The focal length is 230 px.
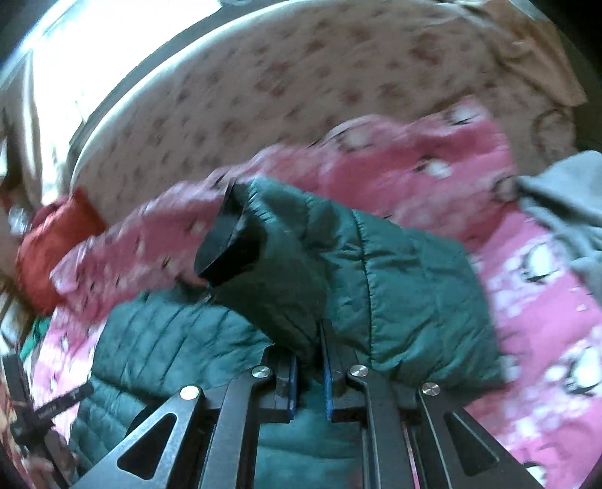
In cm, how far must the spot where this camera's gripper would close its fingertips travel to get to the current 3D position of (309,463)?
11.3

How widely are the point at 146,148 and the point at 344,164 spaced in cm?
40.6

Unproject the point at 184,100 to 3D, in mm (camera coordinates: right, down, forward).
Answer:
(-221, -309, 307)

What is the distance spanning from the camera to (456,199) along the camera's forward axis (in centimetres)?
23.3

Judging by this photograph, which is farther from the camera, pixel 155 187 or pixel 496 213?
pixel 155 187

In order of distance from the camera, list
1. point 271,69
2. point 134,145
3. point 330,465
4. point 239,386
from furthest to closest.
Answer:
point 134,145 > point 271,69 > point 330,465 > point 239,386

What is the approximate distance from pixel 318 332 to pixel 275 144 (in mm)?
305

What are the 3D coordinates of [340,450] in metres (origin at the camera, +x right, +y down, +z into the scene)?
(0.028, 0.139, 0.134)

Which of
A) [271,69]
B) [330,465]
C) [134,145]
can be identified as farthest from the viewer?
[134,145]

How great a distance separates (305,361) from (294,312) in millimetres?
23

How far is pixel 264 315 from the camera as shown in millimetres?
97

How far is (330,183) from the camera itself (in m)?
0.29

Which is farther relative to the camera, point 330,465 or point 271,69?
point 271,69

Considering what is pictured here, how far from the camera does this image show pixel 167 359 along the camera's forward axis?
0.22m

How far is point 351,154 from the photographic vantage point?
0.28m

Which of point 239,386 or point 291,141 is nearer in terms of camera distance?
point 239,386

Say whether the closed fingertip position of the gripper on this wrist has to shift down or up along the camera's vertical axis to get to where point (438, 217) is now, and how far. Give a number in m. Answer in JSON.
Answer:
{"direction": "up", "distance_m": 0.097}

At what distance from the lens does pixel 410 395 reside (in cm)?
6.5

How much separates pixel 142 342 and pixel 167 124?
39.0 centimetres

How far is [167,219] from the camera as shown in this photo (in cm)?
36.0

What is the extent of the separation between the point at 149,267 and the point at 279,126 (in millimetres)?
370

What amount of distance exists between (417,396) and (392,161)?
11.16 inches

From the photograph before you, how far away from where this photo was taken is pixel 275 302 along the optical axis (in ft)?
0.32

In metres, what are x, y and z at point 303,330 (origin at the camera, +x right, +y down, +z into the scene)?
(0.000, 0.029, 0.102)

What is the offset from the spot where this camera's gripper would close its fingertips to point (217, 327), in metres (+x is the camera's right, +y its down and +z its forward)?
(-0.101, 0.035, 0.124)

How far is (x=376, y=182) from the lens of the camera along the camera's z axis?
274mm

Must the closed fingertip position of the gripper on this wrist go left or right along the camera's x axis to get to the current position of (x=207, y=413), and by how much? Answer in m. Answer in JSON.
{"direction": "left", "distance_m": 0.032}
